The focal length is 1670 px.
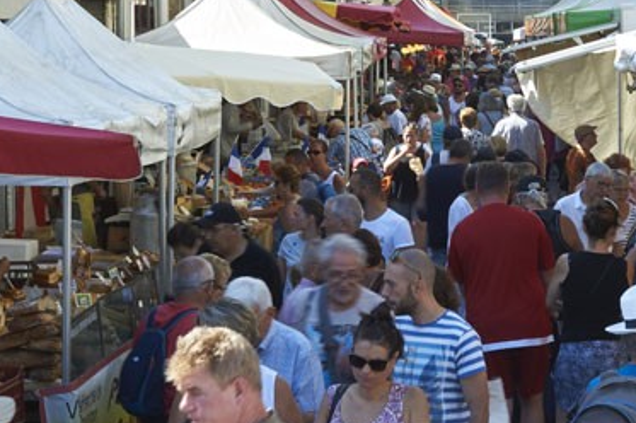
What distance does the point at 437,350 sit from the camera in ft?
20.5

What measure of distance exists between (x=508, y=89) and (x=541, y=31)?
10007 mm

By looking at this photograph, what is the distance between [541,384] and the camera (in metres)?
8.55

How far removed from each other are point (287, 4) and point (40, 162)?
16.5 meters

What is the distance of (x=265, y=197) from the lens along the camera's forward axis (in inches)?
629

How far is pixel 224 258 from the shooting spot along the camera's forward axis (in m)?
8.94

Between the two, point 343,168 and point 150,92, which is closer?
point 150,92

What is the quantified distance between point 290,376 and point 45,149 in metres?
1.88

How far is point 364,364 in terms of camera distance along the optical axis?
5309mm

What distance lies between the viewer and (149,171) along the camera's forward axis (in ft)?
52.3

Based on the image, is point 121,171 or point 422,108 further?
point 422,108

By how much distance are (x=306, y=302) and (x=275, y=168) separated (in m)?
8.07

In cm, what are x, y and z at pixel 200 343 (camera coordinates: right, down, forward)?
(-30, 34, 436)

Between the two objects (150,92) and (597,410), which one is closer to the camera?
(597,410)

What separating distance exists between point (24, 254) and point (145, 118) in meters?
3.05

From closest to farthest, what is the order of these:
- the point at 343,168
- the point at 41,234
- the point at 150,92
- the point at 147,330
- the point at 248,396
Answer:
the point at 248,396 → the point at 147,330 → the point at 150,92 → the point at 41,234 → the point at 343,168

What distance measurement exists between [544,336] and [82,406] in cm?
235

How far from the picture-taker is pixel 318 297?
7.14 metres

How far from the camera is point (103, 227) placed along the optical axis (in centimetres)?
1496

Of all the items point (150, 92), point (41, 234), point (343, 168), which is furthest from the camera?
point (343, 168)

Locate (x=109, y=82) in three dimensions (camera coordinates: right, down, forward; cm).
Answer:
(-128, -80, 1046)

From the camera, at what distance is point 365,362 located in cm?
530

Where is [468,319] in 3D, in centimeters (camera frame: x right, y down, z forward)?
(76, 55, 844)
